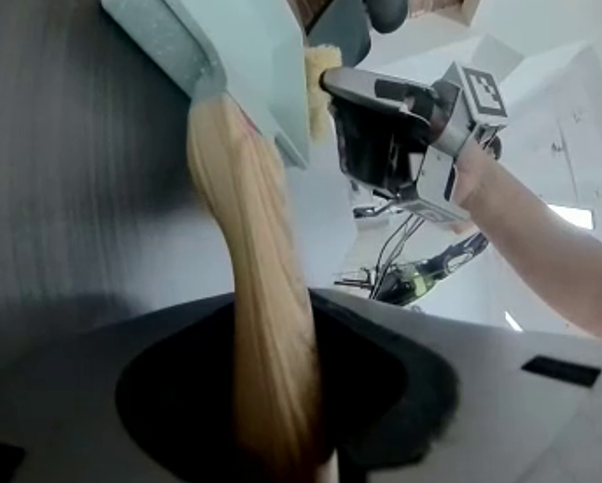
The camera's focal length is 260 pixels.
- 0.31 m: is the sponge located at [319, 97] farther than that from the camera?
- no
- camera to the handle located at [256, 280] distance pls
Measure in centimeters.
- 8.1 cm
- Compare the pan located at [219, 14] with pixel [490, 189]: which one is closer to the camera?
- the pan located at [219, 14]
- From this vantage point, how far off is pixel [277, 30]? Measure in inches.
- 8.5 in
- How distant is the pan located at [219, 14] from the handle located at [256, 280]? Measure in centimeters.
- 17.8 cm
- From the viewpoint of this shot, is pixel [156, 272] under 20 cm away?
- yes
